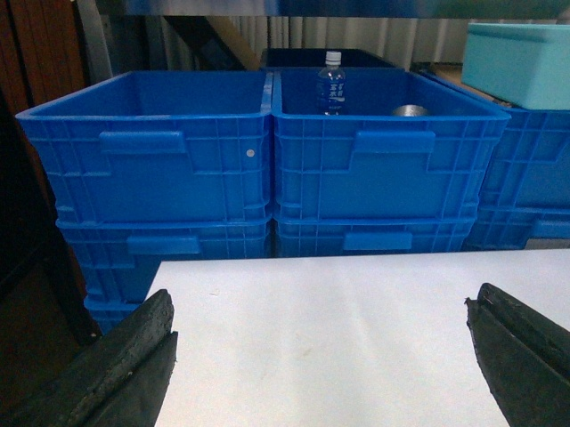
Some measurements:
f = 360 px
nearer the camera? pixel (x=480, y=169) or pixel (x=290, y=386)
Pixel (x=290, y=386).
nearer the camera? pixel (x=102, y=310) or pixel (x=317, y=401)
Pixel (x=317, y=401).
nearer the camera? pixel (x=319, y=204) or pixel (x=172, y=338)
Pixel (x=172, y=338).
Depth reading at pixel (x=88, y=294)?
0.629 m.
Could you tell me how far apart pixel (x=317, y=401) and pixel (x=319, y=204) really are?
0.265 m.
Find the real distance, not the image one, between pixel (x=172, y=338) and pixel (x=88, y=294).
0.626 m.
